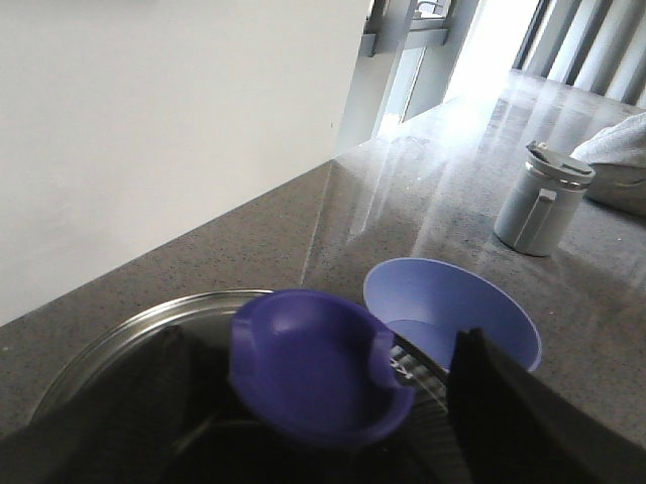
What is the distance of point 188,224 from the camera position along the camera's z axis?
534 mm

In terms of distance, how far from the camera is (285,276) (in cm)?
50.7

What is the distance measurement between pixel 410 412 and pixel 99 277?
0.333 m

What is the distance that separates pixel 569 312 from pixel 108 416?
608mm

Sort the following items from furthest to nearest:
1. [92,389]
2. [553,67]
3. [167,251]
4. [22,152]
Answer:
[553,67]
[167,251]
[22,152]
[92,389]

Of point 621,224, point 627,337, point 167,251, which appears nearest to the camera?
point 167,251

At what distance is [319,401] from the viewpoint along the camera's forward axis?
0.501ft

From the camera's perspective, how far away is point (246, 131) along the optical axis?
0.561 m

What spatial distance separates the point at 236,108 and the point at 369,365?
41.2 centimetres

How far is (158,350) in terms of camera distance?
96 millimetres

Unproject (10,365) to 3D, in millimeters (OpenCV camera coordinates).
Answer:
(-217, 99, 347)

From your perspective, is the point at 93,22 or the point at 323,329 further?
the point at 93,22

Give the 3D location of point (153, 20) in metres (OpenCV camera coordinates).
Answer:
(-0.130, -0.155, 0.386)

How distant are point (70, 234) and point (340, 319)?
0.984 ft

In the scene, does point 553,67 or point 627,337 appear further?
point 553,67

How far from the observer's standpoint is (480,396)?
93 millimetres

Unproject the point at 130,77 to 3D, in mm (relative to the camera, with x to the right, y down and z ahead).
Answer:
(-149, -112, 387)

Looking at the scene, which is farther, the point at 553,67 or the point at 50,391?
the point at 553,67

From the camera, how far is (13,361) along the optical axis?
1.149 ft

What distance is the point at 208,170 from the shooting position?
528 millimetres

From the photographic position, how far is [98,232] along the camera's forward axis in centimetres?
42.3

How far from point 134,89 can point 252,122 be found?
0.606 ft

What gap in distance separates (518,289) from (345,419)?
50.8 cm
